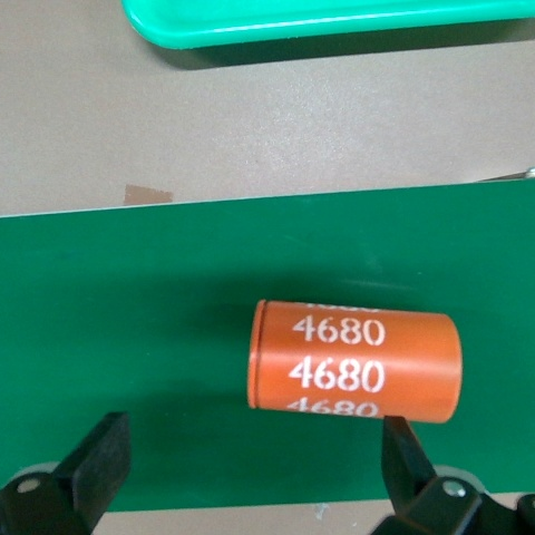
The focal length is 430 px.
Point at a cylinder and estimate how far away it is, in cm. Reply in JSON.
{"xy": [323, 359], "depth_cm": 14.3}
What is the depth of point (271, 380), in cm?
14.3
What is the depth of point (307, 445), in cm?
20.5
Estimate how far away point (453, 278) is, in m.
0.19
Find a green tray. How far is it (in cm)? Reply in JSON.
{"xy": [169, 22], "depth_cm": 23.3}
